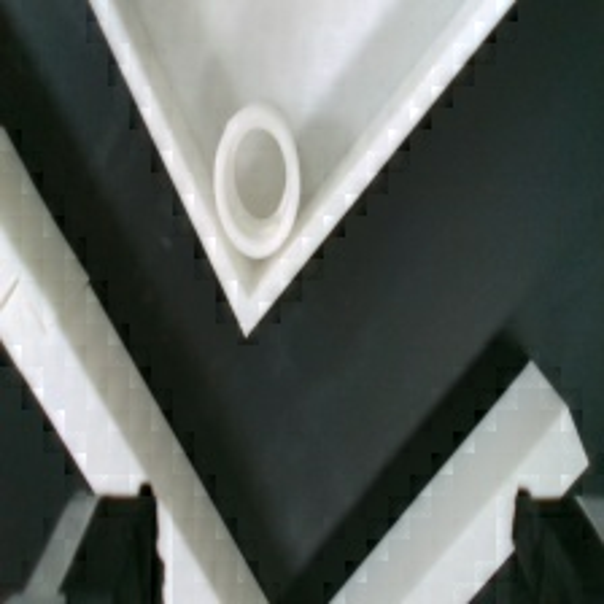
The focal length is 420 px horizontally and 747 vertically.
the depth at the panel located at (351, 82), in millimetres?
183 millimetres.

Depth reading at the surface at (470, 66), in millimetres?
It's roughly 184 millimetres from the lens.

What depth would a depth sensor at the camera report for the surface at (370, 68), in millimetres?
It's 182 millimetres away.

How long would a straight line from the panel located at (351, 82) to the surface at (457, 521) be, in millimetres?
approx 120 millimetres

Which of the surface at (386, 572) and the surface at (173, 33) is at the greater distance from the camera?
Farther: the surface at (386, 572)

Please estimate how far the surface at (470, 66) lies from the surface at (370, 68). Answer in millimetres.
They're about 43 millimetres apart.

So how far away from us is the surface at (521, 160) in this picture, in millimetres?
Roughly 192 millimetres.

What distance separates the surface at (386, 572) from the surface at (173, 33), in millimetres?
Best guess: 169 millimetres.

